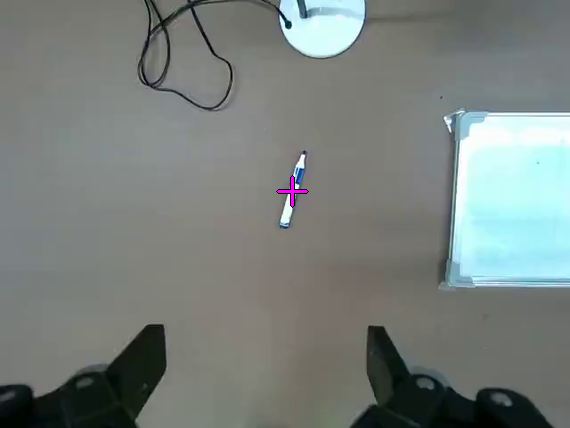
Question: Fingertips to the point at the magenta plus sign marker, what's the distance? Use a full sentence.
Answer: The point at the magenta plus sign marker is located 45 centimetres from the end effector's fingertips.

